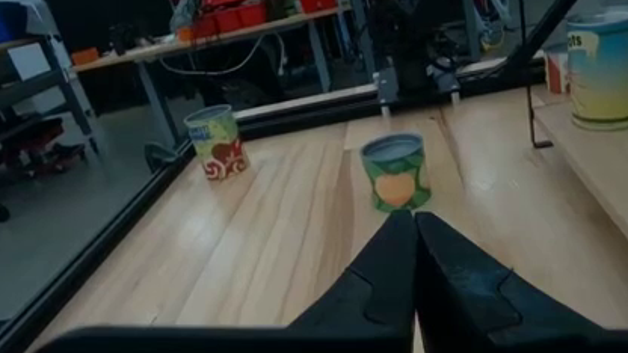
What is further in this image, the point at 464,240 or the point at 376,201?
the point at 376,201

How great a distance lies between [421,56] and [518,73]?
0.148 metres

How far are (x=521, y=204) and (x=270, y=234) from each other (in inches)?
9.61

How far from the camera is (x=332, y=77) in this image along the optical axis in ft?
10.876

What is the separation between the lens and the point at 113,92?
15.063 feet

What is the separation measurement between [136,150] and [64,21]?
1398mm

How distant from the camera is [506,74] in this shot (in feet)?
2.292

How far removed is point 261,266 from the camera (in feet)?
1.487

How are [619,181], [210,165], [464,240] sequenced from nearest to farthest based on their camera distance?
1. [464,240]
2. [619,181]
3. [210,165]

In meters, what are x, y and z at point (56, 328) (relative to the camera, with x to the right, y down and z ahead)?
(-0.225, 0.133, 0.469)

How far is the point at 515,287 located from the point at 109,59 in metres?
3.251

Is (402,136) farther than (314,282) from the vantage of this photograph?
Yes

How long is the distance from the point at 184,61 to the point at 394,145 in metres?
3.018

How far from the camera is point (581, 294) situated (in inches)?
11.80

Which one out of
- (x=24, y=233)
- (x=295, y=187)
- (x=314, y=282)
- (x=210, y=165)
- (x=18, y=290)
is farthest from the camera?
(x=24, y=233)

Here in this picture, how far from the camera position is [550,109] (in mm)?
498

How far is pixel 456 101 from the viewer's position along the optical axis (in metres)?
0.710

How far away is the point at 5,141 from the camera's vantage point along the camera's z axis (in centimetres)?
352.7

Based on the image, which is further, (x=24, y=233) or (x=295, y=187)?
(x=24, y=233)

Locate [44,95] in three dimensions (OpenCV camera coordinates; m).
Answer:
(-1.988, -0.608, 3.886)

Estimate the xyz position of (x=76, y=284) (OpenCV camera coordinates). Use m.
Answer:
(-0.234, 0.107, 0.525)

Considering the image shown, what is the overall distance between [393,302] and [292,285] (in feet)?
1.165

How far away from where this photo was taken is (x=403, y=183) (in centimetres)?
46.8
